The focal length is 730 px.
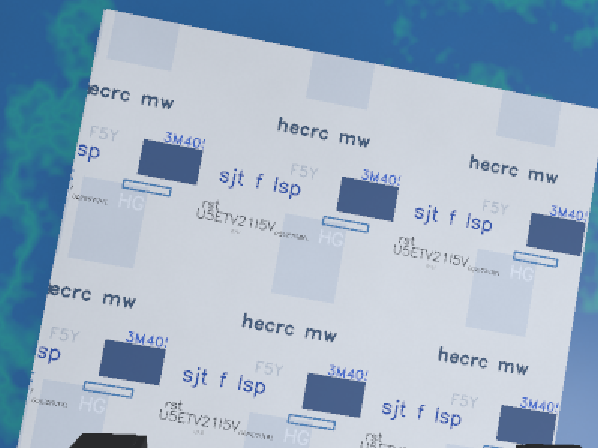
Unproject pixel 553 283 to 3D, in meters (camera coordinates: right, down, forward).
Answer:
(0.076, 0.018, 0.214)

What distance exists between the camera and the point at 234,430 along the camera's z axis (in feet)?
0.675

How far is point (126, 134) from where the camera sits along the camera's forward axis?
21.3 centimetres

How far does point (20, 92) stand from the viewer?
0.749ft

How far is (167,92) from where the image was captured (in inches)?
8.47

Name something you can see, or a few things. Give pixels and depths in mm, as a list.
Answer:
- book [310, 327]: 210 mm

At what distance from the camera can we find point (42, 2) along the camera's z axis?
23.1 centimetres

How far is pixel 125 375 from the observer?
0.206m

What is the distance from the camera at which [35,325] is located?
221 millimetres

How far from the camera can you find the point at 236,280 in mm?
210
